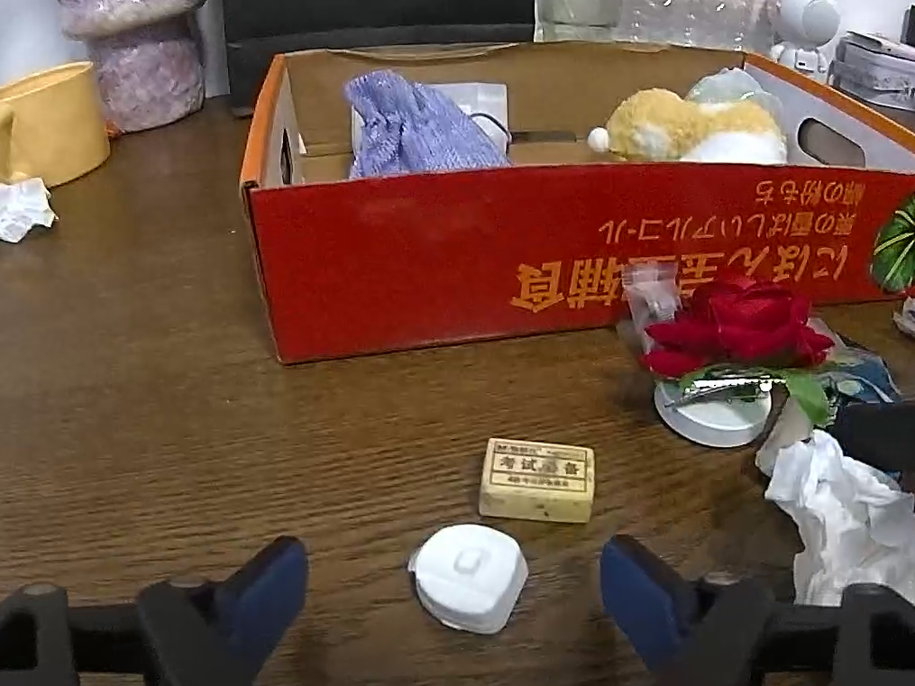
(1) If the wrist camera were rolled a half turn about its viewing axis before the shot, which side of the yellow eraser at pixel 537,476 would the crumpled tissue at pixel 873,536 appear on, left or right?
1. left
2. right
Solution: 1.
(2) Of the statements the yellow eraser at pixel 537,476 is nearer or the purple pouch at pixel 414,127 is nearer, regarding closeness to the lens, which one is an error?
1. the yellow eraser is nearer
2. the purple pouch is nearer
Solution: 2.
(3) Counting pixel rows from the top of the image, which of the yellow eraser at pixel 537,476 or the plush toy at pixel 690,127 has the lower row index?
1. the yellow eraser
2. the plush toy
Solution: 2.
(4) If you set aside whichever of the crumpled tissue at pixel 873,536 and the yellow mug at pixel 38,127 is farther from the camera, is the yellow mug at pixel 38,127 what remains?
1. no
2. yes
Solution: 1.
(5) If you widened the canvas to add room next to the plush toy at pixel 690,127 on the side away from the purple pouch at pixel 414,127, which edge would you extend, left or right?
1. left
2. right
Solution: 2.
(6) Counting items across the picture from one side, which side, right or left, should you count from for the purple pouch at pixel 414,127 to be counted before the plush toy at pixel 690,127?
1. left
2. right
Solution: 1.
